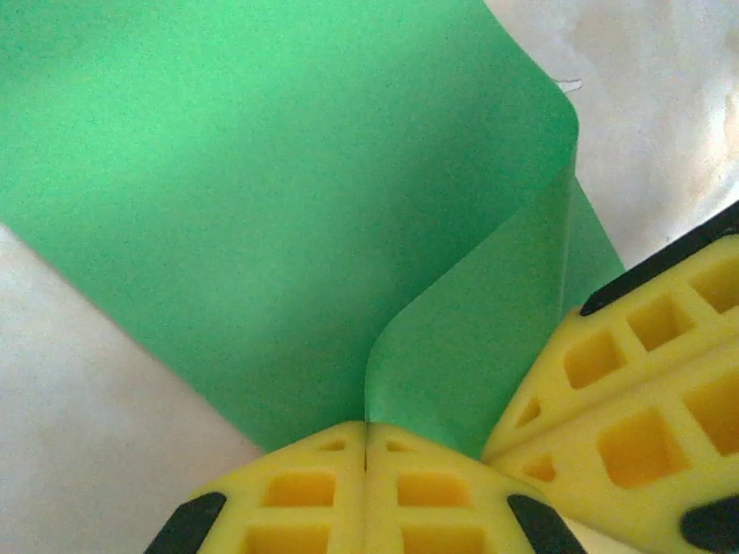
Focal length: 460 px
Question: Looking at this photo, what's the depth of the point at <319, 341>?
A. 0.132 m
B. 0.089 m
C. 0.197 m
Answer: B

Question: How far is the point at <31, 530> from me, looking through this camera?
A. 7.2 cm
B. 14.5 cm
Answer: A

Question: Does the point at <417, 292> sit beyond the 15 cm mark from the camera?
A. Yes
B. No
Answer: B

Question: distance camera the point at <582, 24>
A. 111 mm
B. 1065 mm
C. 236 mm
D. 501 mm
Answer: A

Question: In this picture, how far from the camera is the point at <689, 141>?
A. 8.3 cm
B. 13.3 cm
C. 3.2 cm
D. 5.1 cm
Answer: B

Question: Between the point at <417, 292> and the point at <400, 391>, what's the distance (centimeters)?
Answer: 2.1 cm

